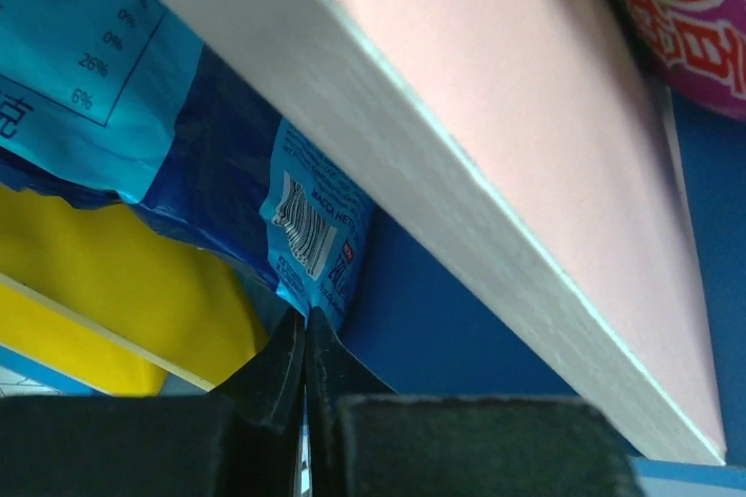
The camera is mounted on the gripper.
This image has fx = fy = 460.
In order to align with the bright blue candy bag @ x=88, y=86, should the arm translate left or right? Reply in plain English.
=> Should be left.
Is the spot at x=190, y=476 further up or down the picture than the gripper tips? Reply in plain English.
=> The spot at x=190, y=476 is further down in the picture.
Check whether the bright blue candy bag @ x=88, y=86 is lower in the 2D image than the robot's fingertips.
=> No.
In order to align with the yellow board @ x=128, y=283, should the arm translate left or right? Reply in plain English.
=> Should be left.
